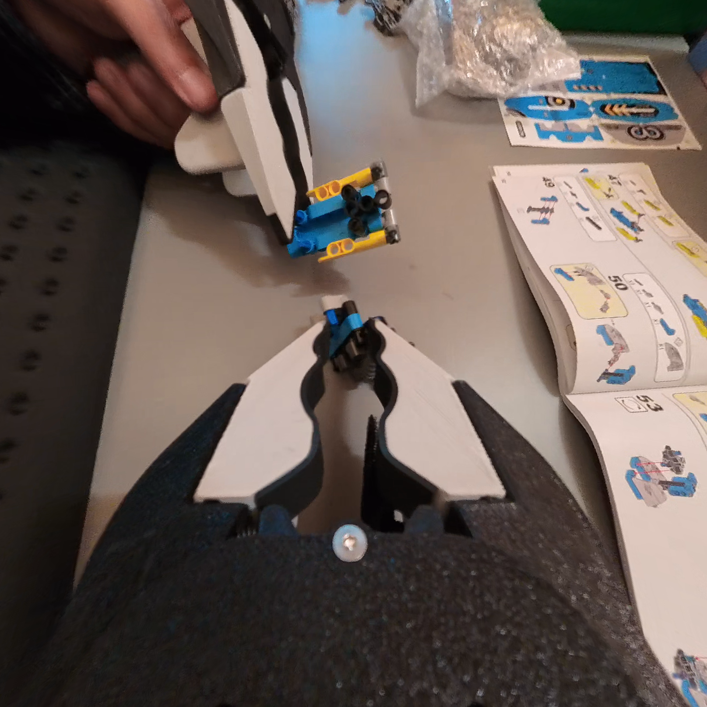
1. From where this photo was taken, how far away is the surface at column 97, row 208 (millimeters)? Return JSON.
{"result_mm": 184}
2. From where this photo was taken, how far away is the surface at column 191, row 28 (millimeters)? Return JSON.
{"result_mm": 148}
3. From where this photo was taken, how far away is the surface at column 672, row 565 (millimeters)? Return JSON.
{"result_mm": 143}
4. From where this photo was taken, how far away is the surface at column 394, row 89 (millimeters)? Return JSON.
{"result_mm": 266}
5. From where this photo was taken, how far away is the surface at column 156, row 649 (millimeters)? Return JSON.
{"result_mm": 40}
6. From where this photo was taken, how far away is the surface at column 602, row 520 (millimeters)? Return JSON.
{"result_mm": 155}
